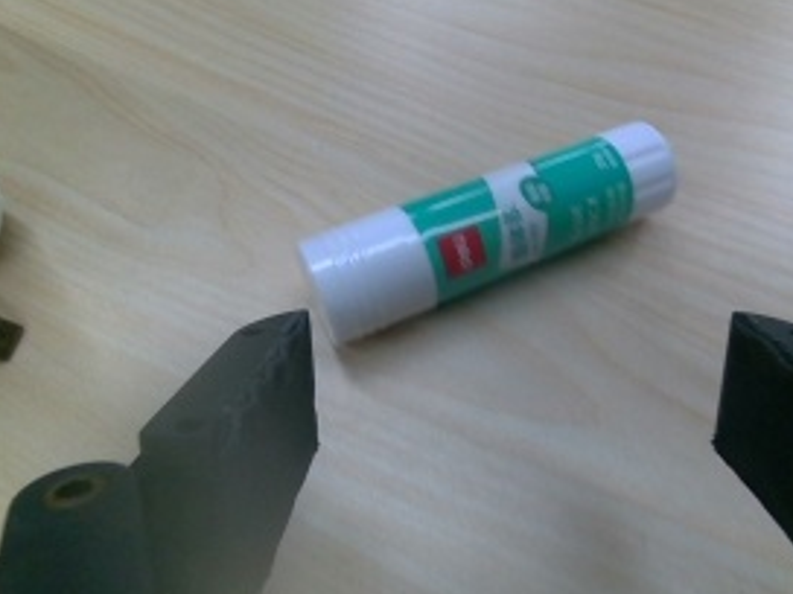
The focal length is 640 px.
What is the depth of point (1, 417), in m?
0.14
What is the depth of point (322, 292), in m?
0.14
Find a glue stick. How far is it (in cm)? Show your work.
Position in the image: (397, 263)
Edges: (475, 178), (512, 270)
Apparent size = √((512 − 475)² + (270 − 178)²) = 99 px
True size ≈ 2.4 cm
Distance = focal length × true size / apparent size = 640 × 2.4 / 99 = 15.5 cm
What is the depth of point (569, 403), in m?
0.15
